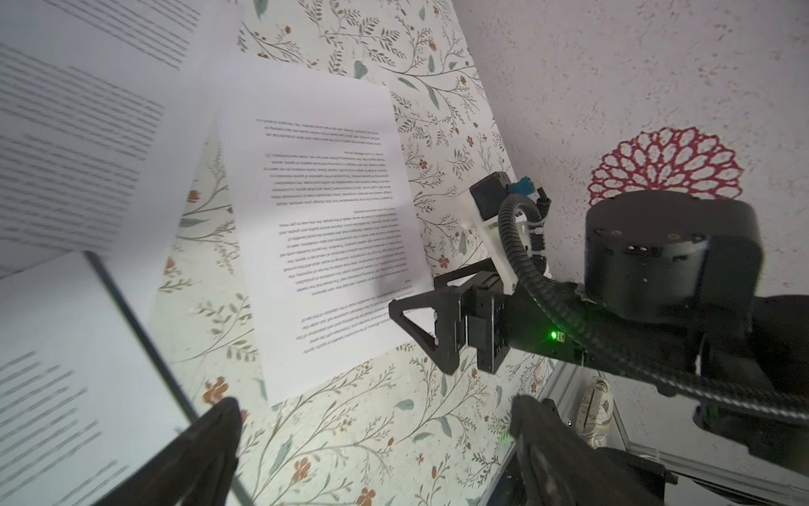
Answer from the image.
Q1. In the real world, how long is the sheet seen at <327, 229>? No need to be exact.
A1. 30 centimeters

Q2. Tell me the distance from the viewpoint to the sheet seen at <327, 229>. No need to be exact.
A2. 29 centimeters

